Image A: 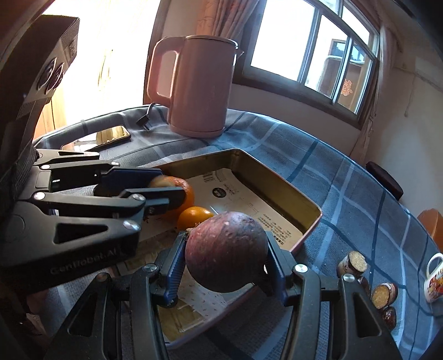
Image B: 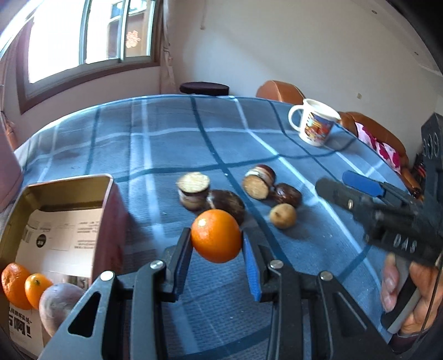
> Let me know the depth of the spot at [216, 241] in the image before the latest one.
~8.1 cm.
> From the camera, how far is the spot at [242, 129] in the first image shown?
~39.8 cm.
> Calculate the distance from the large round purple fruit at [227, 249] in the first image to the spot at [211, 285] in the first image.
~2.3 cm.
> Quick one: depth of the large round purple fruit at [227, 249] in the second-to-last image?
~7.8 cm.
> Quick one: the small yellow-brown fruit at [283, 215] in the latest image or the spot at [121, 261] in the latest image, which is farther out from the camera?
The small yellow-brown fruit at [283, 215] in the latest image.
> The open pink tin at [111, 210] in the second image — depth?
~11.9 cm.
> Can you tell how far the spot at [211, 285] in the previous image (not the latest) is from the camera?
~7.9 cm.
